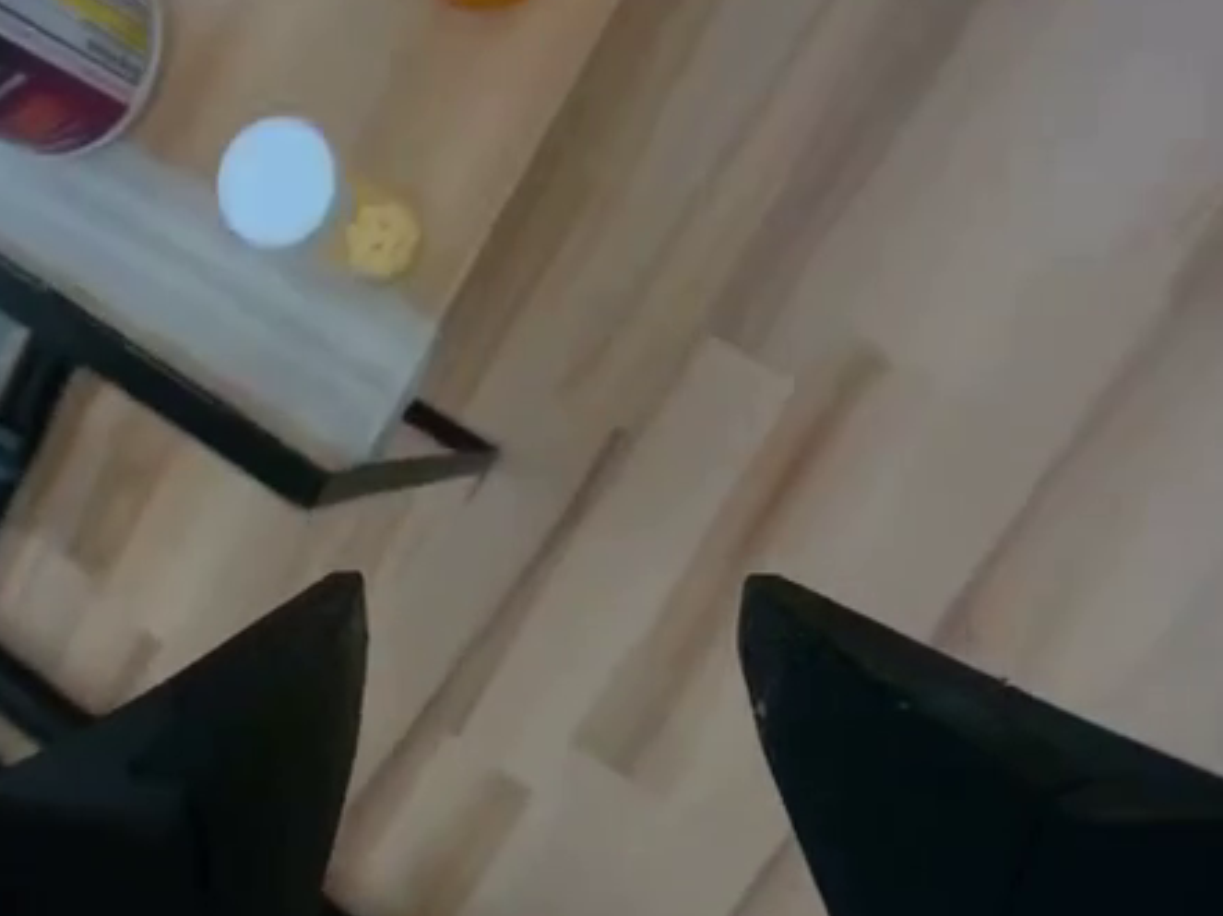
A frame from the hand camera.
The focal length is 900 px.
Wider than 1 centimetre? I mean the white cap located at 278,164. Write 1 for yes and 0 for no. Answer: 1
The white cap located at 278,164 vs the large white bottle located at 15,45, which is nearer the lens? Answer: white cap
